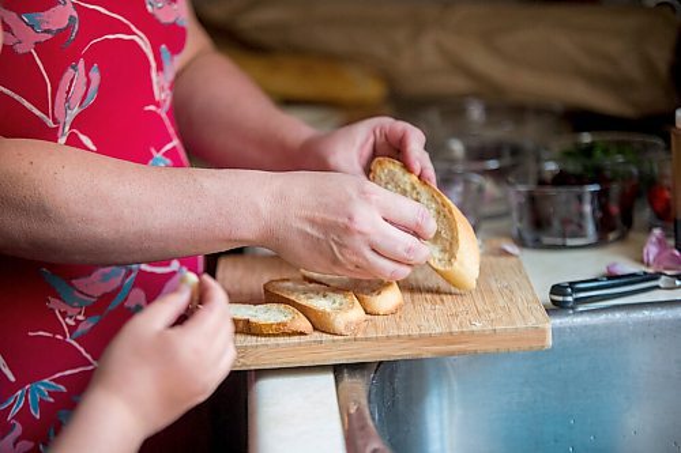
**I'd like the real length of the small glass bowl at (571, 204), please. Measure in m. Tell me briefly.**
Roughly 0.13m.

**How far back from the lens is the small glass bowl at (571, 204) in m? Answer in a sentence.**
I'd say 1.89m.

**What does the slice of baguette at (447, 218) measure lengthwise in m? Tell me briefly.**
Best guess, 0.14m.

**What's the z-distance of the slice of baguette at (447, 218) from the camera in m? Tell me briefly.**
Depth: 1.65m.

